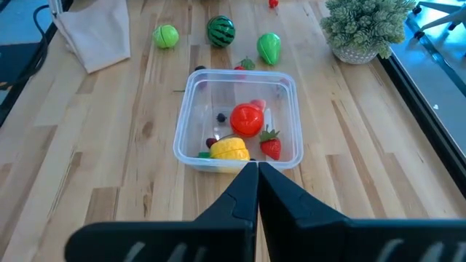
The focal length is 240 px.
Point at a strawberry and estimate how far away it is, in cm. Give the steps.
Location: (271, 145)
Edges: (260, 142), (279, 142)
Apparent size = 279 - 260 = 19 px
Actual size ≈ 3.0 cm
Distance from the camera = focal length * actual size / apparent size = 240 * 3.0 / 19 = 37.9 cm
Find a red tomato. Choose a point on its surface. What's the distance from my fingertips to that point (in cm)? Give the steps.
Where the fingertips would meet: at (258, 172), depth ≈ 10.9 cm
Red tomato: at (246, 116), depth ≈ 36.7 cm
Forward = object depth - fingertip depth = 36.7 - 10.9 = 25.8 cm
Right of the fingertips ≈ 0.6 cm
Down from the fingertips ≈ -4.2 cm
Total distance = sqrt(forward^2 + right^2 + down^2) = sqrt(25.8^2 + 0.6^2 + (-4.2)^2) = 26.1 cm
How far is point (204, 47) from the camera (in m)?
0.524
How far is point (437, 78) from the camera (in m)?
1.662
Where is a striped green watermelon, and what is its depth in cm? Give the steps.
Location: (220, 26)
Edges: (220, 15), (220, 46)
Apparent size = 46 - 15 = 31 px
Actual size ≈ 6.2 cm
Distance from the camera = focal length * actual size / apparent size = 240 * 6.2 / 31 = 48.0 cm
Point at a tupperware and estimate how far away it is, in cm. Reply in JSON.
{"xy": [219, 89], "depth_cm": 41.2}
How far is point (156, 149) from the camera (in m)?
0.378
